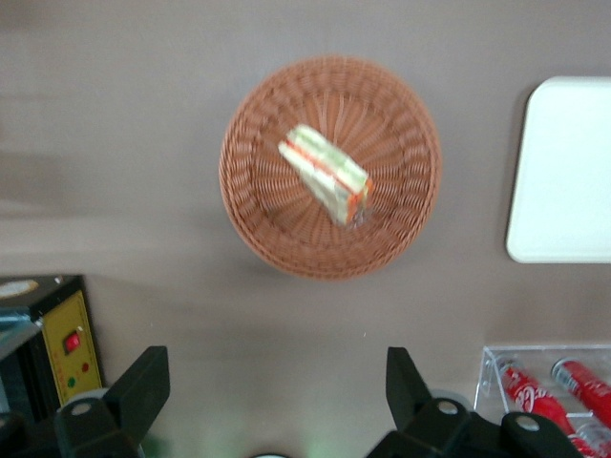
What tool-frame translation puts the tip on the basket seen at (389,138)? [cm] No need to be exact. 13 centimetres to the right, then 12 centimetres up, then 38 centimetres forward
